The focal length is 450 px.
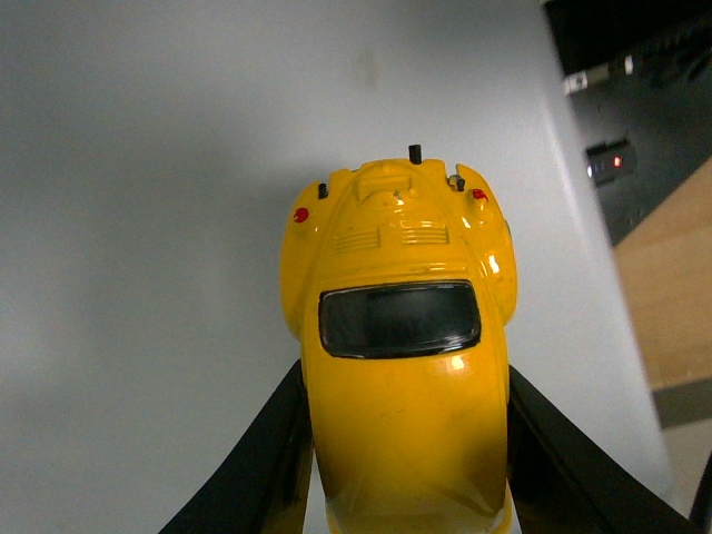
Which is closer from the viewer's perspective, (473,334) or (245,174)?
(473,334)

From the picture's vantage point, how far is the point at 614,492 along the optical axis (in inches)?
2.49

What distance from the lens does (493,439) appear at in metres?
0.075

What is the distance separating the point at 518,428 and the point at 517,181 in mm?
100

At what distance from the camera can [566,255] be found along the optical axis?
6.23 inches

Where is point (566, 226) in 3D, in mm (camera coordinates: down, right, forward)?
(-17, 75, 156)

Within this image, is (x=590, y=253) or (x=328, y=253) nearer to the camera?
(x=328, y=253)

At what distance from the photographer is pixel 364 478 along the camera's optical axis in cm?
7.6

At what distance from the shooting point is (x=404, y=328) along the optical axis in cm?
7.4

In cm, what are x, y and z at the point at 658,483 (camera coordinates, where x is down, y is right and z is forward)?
(8.3, 12.0, 17.4)

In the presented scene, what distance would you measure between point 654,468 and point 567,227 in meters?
0.104

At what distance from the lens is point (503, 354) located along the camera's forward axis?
78mm

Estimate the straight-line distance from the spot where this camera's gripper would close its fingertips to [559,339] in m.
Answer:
0.091

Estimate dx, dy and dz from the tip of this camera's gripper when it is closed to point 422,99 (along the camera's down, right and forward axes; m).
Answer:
(-0.080, 0.014, 0.049)

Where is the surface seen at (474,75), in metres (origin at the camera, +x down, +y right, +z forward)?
(-0.067, 0.040, 0.149)

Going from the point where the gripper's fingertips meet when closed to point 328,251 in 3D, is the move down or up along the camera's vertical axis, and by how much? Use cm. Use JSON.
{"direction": "up", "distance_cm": 2.5}

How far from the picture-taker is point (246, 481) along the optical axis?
2.55 inches

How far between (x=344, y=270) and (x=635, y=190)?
0.815 meters

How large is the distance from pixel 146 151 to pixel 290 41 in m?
0.064

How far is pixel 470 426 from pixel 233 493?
0.039 metres

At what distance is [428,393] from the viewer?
0.239 feet

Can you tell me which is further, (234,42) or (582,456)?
(234,42)

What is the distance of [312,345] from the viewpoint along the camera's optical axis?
0.077 metres

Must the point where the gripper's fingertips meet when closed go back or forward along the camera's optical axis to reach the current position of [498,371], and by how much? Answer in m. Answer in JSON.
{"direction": "back", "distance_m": 0.026}
